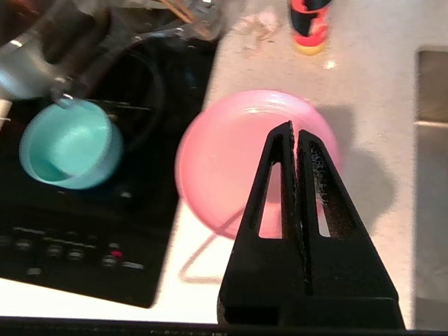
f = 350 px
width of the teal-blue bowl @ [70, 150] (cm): 12
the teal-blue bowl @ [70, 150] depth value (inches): 18
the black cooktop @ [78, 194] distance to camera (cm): 46
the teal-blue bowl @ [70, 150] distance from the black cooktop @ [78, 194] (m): 0.06
